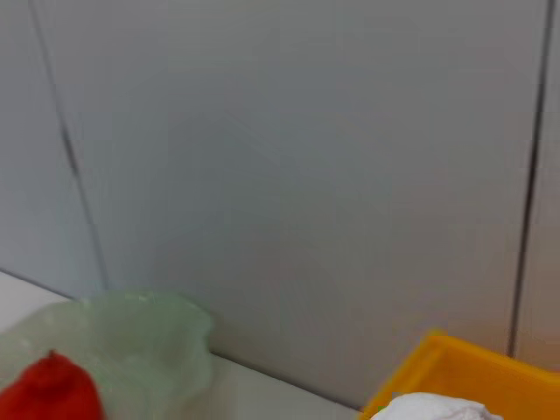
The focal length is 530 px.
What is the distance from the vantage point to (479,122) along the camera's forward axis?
11.21 inches

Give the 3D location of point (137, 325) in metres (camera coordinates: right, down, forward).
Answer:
(-0.141, 0.109, 0.509)

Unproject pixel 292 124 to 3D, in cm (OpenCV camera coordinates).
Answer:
(0.5, -5.7, 35.1)

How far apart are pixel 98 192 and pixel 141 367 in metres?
0.169

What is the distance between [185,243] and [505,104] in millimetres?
289

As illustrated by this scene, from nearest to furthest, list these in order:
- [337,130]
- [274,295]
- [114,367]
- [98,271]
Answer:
[337,130] < [274,295] < [114,367] < [98,271]

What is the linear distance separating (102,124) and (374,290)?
10.68 inches

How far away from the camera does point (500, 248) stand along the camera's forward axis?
30.8cm

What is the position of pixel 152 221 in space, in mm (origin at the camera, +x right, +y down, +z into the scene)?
(-120, 9, 477)

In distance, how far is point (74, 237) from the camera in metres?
0.566

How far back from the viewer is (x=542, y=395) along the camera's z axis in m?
0.293

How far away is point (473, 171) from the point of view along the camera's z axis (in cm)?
29.7

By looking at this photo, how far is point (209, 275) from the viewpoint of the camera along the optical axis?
1.521ft

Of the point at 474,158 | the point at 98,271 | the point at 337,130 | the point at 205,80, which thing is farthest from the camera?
the point at 98,271

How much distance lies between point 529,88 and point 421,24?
0.064 m

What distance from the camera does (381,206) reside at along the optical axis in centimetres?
33.9

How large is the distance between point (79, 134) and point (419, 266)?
32.8 centimetres

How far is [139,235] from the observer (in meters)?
0.498

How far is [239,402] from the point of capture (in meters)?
0.449

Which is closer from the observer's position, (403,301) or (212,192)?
(403,301)

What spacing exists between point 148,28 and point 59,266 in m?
0.338

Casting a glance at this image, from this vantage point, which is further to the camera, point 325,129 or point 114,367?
point 114,367

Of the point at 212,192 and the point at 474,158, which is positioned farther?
the point at 212,192
